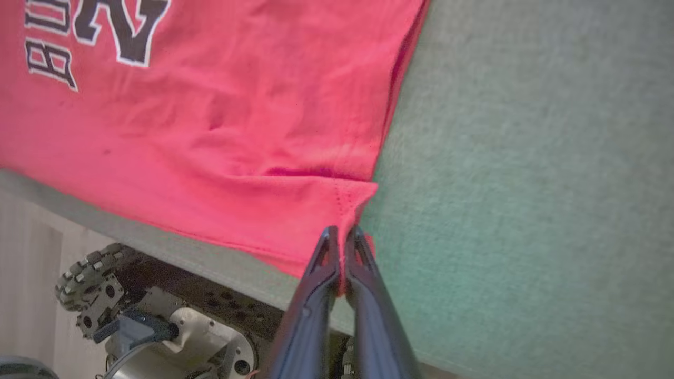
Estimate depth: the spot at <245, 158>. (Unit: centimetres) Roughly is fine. The camera is 14 cm from the spot at <245, 158>.
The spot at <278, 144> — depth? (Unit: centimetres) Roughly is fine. Approximately 13 cm.
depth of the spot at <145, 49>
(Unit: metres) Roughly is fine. I'd estimate 0.15 m.
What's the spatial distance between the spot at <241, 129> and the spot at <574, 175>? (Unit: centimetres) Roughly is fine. About 16 cm apart.
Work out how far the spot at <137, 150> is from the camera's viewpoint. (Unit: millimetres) Looks like 161 mm.
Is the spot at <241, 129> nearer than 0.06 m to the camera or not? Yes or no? no
